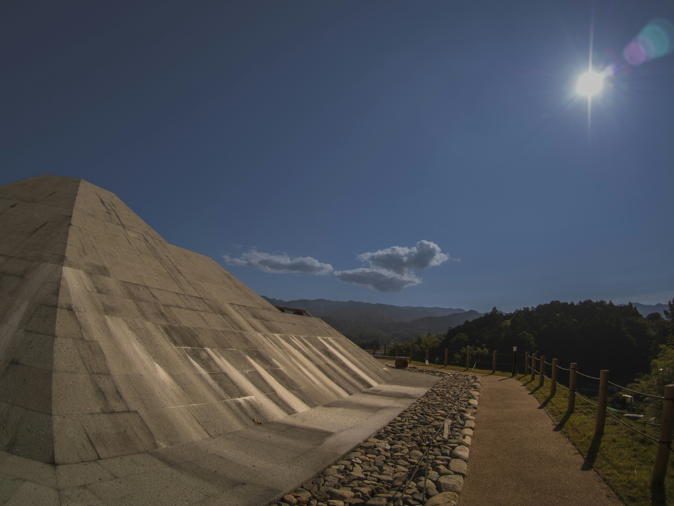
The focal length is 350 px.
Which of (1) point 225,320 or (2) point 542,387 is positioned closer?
(1) point 225,320

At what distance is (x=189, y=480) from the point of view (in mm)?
4699

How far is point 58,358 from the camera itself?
571 centimetres

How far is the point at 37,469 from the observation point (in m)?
4.25

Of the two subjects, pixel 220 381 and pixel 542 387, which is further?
pixel 542 387

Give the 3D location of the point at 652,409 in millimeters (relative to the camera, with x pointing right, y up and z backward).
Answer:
(19783, -9779, -21625)

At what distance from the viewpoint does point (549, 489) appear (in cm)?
512

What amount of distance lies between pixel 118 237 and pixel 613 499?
13.5 meters

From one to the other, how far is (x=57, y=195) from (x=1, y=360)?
29.4ft

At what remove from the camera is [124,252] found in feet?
35.0

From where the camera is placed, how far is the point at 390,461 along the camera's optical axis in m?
6.32

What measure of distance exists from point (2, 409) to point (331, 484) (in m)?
4.82

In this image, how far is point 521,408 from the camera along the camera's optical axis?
11.1 meters

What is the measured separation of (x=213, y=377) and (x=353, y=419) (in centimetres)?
367

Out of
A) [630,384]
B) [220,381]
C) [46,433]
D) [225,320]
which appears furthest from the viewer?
[630,384]

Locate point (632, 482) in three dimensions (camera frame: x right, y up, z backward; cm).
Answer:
(420, -326, -491)

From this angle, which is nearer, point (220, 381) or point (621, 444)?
point (621, 444)

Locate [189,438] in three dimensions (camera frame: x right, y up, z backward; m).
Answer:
(-2.58, -3.23, -6.04)

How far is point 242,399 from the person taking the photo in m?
7.95

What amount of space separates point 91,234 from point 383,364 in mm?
16620

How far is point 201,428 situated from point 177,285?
5890 millimetres

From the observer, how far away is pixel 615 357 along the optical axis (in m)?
66.3

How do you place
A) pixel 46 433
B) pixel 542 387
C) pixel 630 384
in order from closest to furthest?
pixel 46 433
pixel 542 387
pixel 630 384
